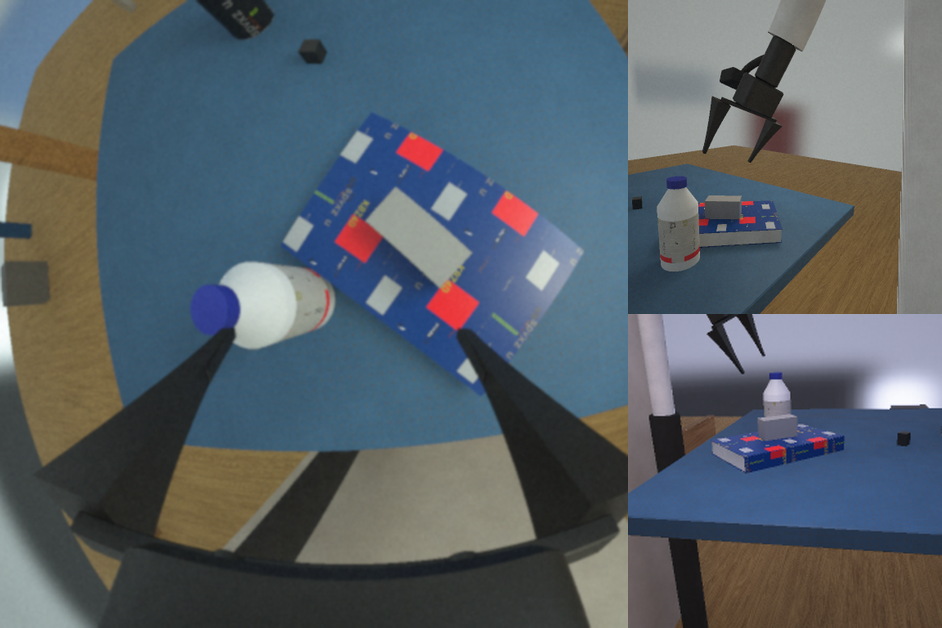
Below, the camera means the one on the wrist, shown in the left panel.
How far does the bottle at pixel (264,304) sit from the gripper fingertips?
8.9 cm

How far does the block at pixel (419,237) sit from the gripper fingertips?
11.6 cm

